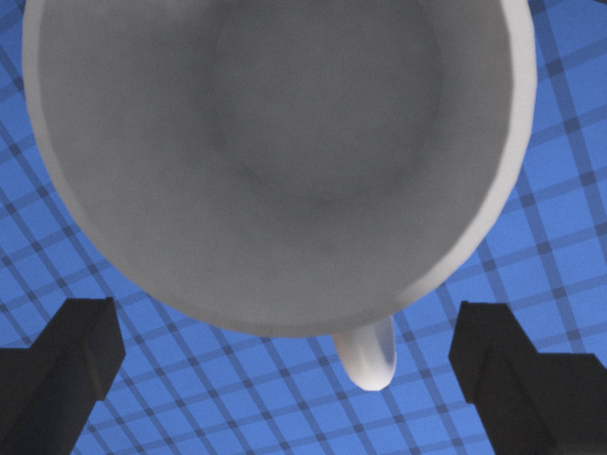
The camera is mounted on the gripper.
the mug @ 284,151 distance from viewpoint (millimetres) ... 158
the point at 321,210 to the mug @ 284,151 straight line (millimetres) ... 27
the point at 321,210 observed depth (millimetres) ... 150
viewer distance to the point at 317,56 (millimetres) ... 145
